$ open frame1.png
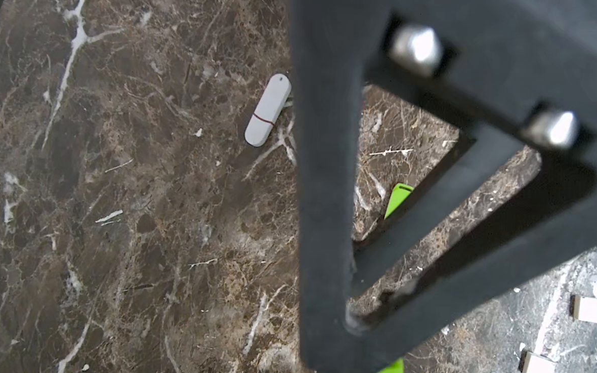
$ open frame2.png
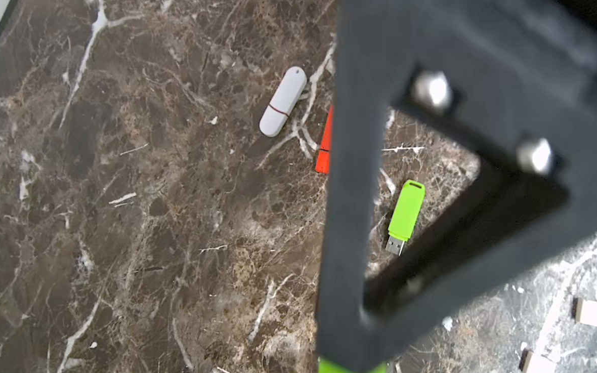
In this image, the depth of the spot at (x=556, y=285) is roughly 21.9 centimeters.
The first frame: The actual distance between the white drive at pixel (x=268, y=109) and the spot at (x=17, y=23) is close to 26.9 centimeters.
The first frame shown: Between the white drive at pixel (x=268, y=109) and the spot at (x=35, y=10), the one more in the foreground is the white drive at pixel (x=268, y=109).
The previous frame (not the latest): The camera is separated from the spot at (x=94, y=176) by 34.4 centimeters.
